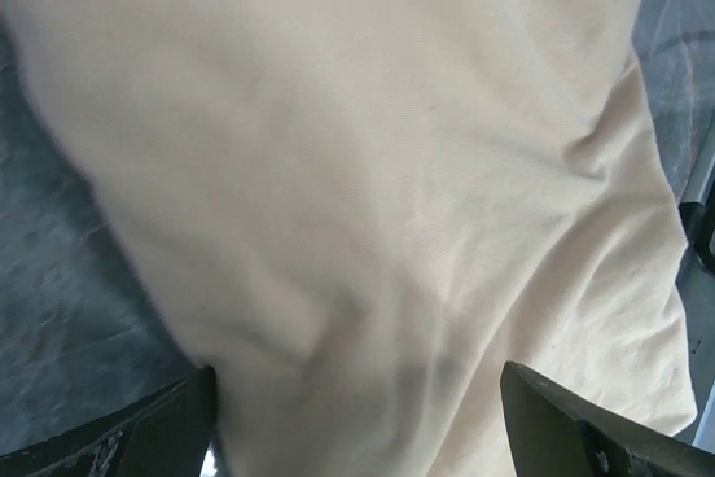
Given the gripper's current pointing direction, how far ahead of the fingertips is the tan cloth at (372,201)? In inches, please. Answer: 1.3 inches
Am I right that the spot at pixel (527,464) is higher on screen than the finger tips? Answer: no
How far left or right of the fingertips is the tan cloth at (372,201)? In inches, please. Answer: 0.2 inches to the right
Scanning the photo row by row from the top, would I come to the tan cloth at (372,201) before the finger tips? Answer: yes
